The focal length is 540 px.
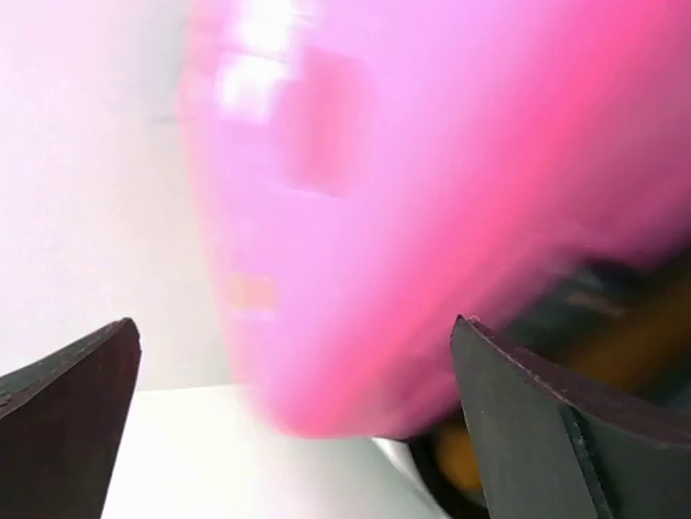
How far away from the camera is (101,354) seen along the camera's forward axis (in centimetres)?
12.3

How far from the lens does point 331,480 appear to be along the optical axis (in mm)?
650

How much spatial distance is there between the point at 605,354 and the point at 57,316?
60.2 centimetres

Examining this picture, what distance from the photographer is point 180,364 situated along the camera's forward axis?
735 millimetres

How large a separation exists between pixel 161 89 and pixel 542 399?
608 mm

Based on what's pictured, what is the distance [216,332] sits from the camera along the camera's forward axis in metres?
0.746

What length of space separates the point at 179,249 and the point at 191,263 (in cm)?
2.6

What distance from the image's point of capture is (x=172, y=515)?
1.771 feet

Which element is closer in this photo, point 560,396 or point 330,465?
point 560,396

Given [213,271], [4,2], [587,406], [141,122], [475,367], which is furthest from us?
[213,271]

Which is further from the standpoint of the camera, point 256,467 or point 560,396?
point 256,467

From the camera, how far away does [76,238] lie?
61.6cm

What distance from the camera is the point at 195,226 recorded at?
68.1 centimetres

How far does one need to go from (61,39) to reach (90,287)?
0.279 meters

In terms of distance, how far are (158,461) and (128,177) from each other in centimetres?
33.0

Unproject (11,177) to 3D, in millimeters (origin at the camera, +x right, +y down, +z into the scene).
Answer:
(-359, -88, 562)

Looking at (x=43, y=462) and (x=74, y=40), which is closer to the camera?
(x=43, y=462)

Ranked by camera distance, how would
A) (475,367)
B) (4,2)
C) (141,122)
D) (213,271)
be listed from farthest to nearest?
(213,271) > (141,122) > (4,2) > (475,367)

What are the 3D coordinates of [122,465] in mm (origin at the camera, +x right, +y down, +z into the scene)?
(-249, 230, 586)

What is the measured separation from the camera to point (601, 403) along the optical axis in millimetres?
89

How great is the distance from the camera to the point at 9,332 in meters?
0.611

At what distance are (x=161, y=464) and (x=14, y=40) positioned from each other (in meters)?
0.476

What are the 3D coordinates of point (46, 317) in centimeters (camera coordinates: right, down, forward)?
(-35.8, 7.0, 62.7)
